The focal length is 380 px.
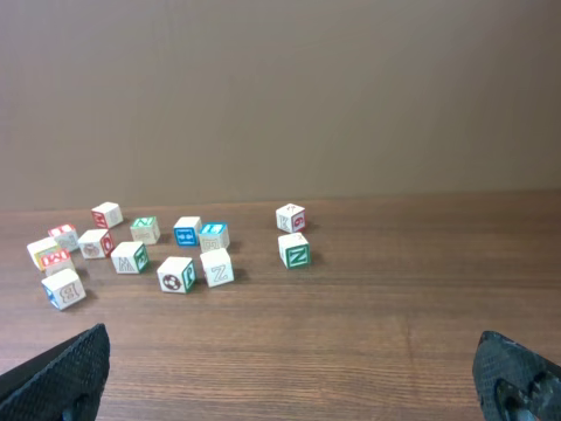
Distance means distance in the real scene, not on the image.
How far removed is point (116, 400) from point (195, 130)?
0.412 metres

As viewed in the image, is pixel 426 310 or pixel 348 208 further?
pixel 348 208

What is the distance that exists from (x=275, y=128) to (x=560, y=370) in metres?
0.551

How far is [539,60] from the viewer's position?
1.664 feet

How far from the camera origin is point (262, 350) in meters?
0.343

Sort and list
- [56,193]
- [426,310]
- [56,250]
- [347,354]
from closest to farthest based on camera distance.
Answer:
1. [347,354]
2. [426,310]
3. [56,250]
4. [56,193]

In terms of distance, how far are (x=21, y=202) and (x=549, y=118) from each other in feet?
2.948

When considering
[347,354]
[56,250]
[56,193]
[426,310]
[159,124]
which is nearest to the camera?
[347,354]

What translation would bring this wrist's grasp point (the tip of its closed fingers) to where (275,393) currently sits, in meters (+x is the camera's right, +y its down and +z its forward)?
(-0.007, 0.110, 0.205)

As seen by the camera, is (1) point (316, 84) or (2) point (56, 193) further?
(2) point (56, 193)

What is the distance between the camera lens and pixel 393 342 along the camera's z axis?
336mm

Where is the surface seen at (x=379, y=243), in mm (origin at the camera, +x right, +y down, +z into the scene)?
(127, 43, 485)

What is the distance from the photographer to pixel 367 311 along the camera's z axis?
37.4 cm

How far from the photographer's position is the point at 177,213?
0.637 metres

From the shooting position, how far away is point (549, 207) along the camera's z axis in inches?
20.83

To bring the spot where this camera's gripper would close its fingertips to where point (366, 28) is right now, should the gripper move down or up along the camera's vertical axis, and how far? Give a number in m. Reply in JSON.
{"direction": "up", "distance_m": 0.285}

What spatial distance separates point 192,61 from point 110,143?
20.2cm

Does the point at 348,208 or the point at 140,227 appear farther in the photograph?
the point at 348,208

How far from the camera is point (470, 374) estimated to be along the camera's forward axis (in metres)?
0.296

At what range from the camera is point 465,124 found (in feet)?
1.833

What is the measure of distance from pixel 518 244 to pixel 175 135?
0.515m

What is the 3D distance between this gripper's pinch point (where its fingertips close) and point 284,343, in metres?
0.268

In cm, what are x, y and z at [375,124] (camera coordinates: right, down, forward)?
(14.6, -13.1, 57.4)

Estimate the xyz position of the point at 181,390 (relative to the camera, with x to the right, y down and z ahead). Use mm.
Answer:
(-81, 147, 313)

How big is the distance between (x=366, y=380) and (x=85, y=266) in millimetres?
391

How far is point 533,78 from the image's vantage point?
519mm

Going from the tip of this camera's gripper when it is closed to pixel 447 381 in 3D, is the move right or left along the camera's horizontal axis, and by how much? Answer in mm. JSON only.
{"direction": "right", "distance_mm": 128}
